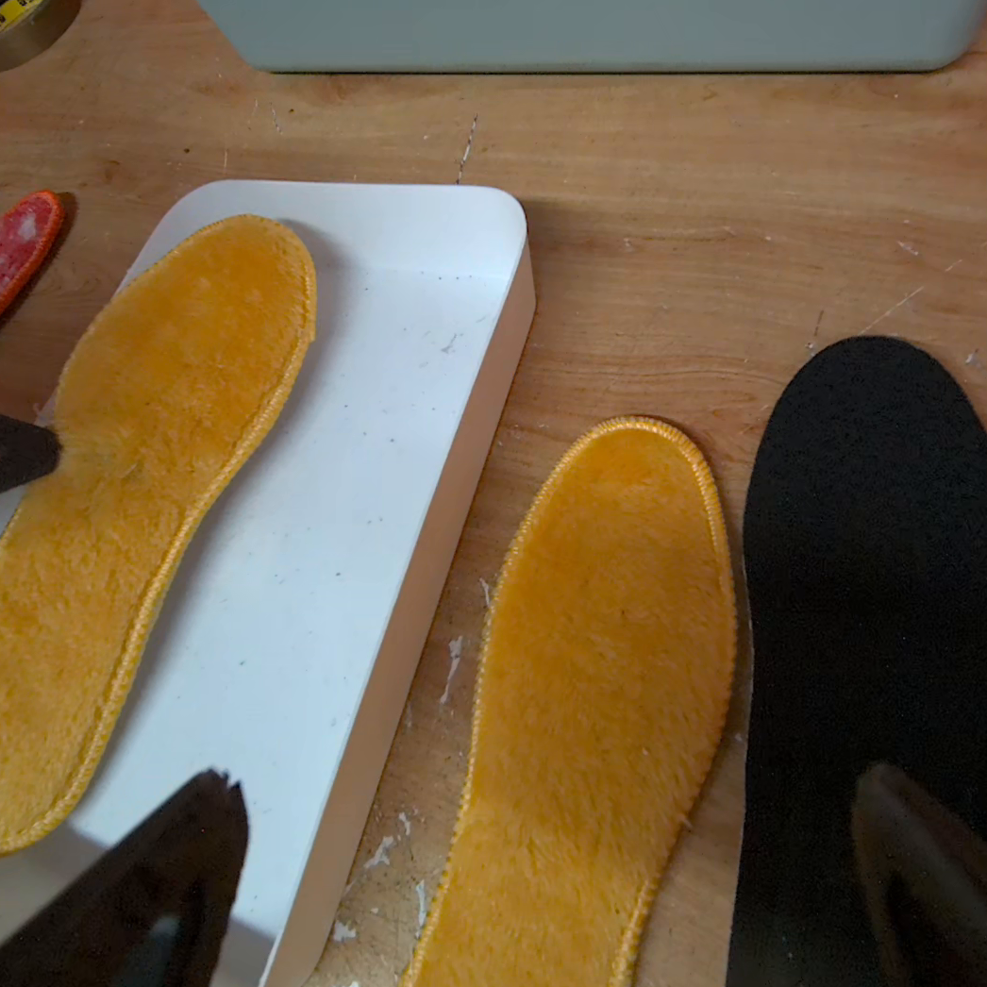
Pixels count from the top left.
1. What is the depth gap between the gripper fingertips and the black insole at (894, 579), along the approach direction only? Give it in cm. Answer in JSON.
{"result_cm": 9.1}
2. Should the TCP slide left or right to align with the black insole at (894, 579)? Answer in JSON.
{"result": "right"}
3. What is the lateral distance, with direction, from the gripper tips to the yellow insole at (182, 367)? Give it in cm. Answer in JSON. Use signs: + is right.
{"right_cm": -15.2}
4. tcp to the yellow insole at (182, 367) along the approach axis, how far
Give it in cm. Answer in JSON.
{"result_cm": 18.5}
